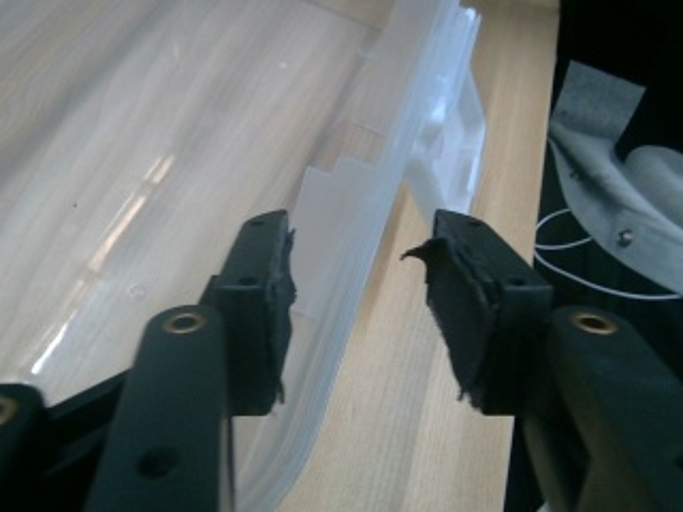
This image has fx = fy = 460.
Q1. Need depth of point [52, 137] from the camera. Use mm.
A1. Approximately 218 millimeters.

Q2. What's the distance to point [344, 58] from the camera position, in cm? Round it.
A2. Roughly 29 centimeters.

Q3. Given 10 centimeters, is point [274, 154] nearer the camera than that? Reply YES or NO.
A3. NO

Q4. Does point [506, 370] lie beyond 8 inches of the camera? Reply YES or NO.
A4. NO

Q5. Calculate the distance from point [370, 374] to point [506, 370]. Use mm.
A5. 122 millimeters or so.

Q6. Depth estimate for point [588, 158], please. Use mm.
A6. Depth: 340 millimeters.

